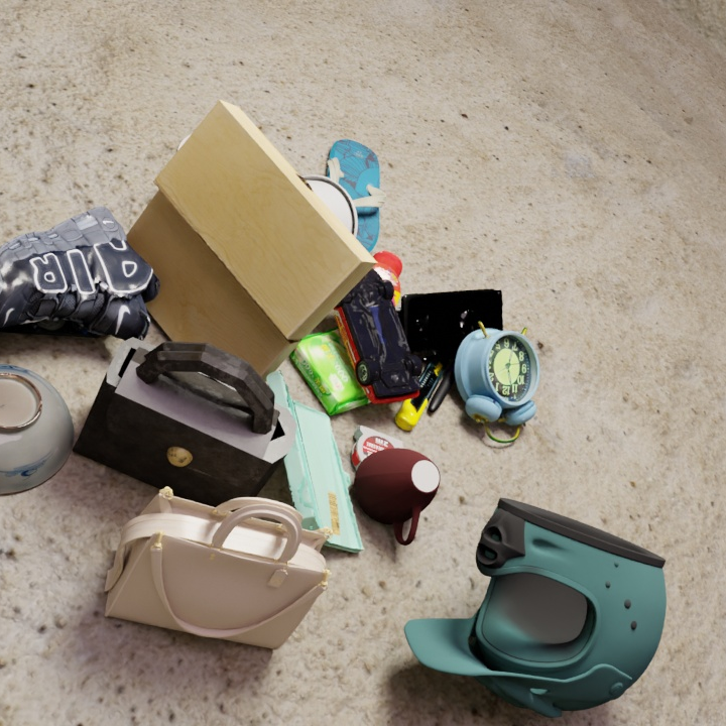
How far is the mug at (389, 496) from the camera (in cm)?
104.3
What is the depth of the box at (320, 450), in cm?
103.0
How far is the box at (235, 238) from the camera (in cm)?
104.6
